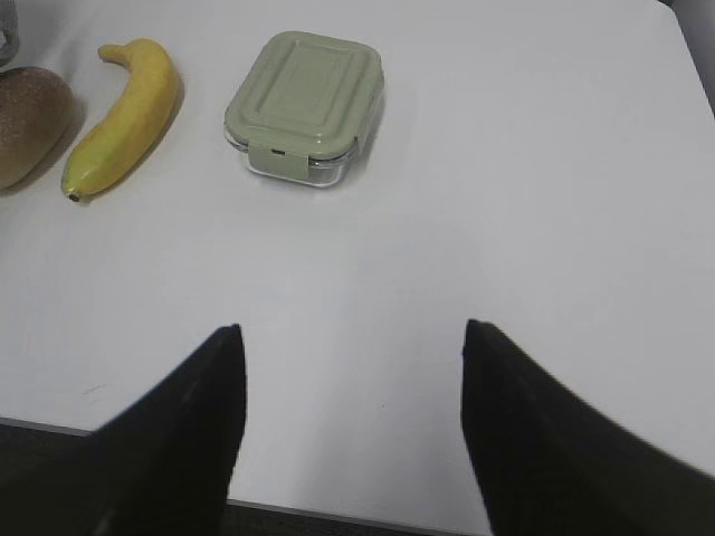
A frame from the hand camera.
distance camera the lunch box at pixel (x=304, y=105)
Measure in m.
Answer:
0.425 meters
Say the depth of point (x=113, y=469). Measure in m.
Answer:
0.068 meters
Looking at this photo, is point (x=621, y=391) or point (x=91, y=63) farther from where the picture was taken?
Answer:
point (x=91, y=63)
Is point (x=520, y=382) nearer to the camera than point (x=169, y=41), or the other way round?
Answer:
point (x=520, y=382)
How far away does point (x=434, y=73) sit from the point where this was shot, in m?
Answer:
0.544 meters
